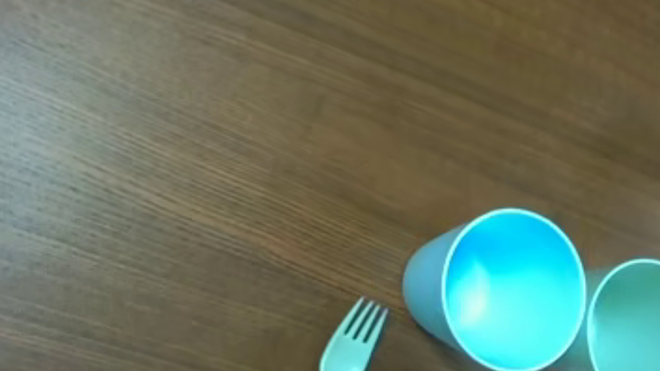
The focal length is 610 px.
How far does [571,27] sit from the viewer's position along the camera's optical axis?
0.403 meters

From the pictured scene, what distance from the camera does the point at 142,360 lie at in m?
0.316

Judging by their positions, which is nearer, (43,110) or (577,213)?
(43,110)

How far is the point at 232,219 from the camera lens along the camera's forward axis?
0.336m

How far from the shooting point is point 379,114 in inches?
14.32

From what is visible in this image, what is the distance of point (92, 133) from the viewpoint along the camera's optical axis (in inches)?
12.85

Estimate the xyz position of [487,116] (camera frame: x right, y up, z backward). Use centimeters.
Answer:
(10.0, 4.4, -37.9)

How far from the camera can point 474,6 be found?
389mm

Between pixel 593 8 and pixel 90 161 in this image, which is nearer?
pixel 90 161

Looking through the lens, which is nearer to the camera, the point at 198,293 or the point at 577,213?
the point at 198,293

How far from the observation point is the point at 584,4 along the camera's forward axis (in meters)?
0.408

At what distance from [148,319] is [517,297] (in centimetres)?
19.8

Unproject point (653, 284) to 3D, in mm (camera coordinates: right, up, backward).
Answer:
(173, -53, -311)

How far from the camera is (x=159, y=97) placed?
1.106 ft

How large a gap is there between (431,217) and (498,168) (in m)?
0.056

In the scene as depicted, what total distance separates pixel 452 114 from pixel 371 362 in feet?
0.516

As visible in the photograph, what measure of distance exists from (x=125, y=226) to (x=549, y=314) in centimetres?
22.3

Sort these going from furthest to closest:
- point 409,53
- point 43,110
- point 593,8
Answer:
point 593,8, point 409,53, point 43,110

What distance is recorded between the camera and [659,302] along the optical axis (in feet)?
1.035

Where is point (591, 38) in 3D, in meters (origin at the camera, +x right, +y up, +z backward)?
(0.180, 0.101, -0.405)

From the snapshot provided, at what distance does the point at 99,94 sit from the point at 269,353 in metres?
0.165

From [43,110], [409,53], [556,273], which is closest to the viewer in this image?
[556,273]

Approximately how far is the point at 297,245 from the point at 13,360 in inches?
5.92
